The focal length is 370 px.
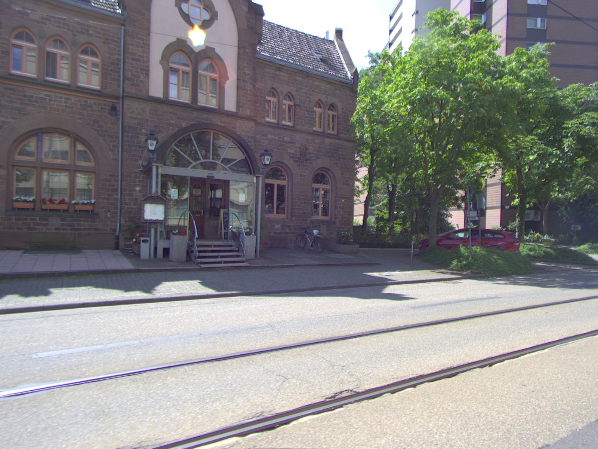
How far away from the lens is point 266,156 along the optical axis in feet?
43.0

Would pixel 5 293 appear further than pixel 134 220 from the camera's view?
No

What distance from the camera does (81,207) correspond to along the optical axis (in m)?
12.5

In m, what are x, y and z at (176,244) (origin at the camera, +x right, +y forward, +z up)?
(-3.73, 11.03, -0.58)

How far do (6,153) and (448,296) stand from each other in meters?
13.4

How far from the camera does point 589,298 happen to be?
8.56 meters

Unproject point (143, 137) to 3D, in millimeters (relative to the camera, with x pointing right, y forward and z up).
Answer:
(-5567, 12980, 2982)

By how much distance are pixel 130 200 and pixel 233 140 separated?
13.7 feet

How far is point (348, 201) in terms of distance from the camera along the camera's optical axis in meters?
18.7

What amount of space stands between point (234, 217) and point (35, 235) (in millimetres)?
6431

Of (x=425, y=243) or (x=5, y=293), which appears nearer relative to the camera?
(x=5, y=293)

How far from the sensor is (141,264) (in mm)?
9873

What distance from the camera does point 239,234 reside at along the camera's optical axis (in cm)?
1241

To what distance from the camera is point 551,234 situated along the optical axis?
1614 inches

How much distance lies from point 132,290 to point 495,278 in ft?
35.2

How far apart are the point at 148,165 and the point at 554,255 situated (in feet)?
66.3

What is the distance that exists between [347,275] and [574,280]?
23.2 ft

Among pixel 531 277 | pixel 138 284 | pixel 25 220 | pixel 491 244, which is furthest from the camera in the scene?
pixel 491 244

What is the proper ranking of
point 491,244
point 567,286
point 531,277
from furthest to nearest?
point 491,244
point 531,277
point 567,286

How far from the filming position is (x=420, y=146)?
16.3 meters

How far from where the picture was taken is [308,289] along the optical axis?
29.9 ft

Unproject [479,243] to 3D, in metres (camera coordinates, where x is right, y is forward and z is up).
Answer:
(8.59, 17.88, -0.86)

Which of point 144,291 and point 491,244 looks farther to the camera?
point 491,244
